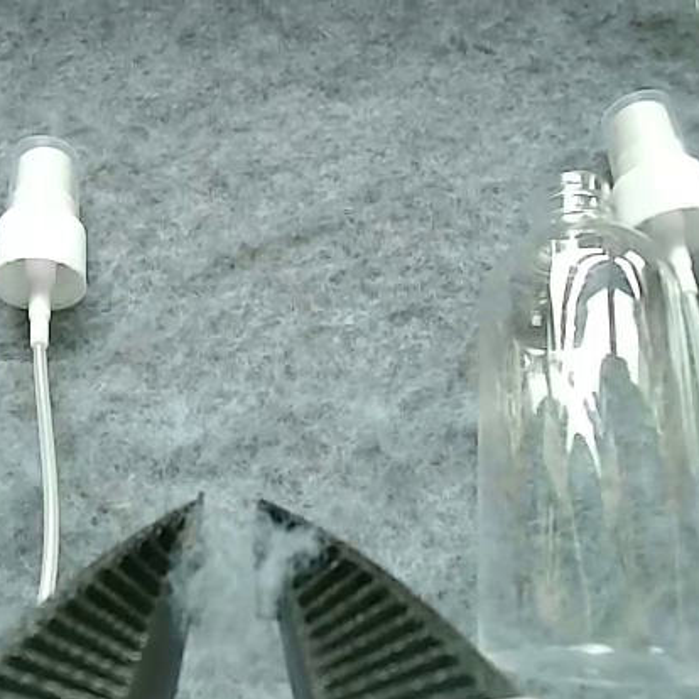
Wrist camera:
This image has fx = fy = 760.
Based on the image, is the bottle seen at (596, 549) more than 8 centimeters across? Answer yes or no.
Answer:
No
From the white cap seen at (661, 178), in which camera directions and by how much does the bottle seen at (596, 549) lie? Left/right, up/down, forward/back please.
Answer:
2.6 centimeters to the left, 8.8 centimeters down, 2.3 centimeters back
